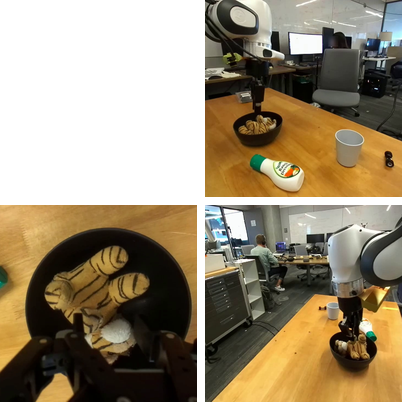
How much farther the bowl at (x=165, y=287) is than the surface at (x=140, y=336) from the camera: 6.8cm.
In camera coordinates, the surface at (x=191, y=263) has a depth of 26.2cm.
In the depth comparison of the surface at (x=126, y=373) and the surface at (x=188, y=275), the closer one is the surface at (x=126, y=373).
